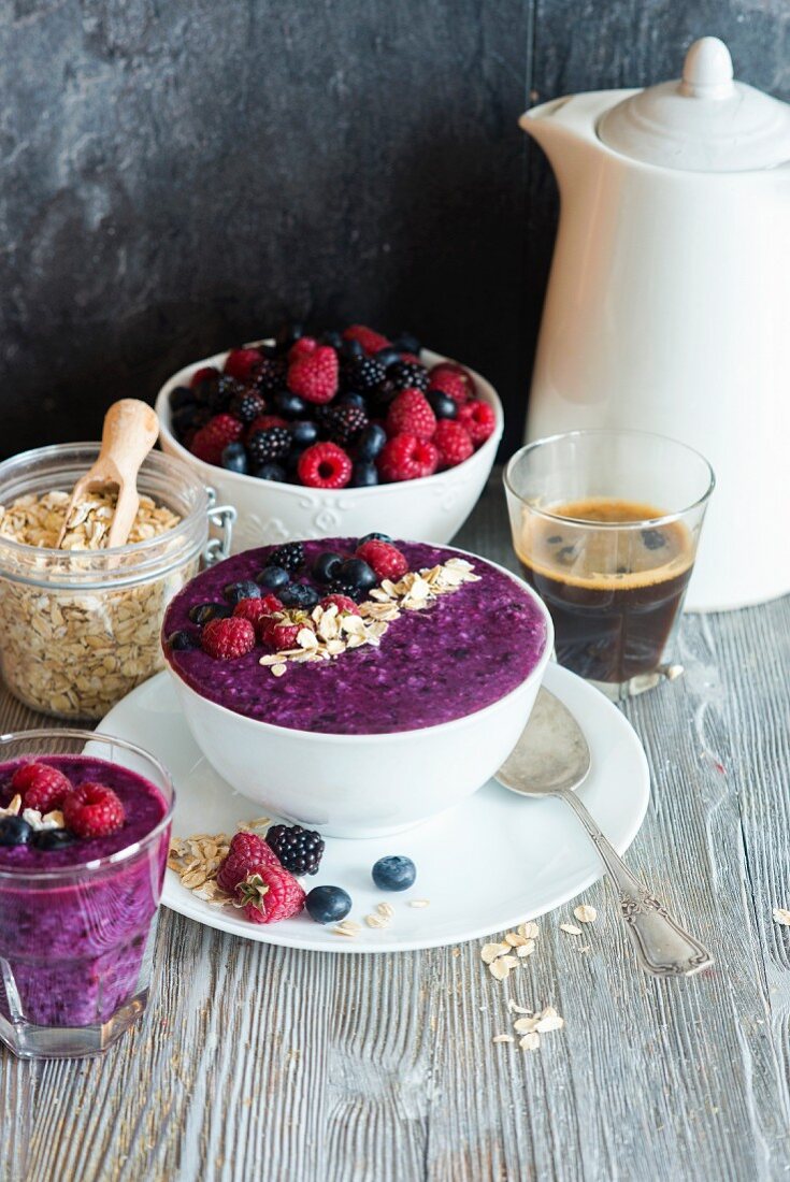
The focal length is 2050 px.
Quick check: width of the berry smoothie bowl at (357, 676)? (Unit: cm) 12.9 cm
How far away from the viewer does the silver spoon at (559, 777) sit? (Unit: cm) 75.2 cm
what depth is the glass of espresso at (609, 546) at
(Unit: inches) 31.7 in
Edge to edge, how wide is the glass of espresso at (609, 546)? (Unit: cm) 7.3 cm
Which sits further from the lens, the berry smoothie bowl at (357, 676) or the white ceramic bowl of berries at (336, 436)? the white ceramic bowl of berries
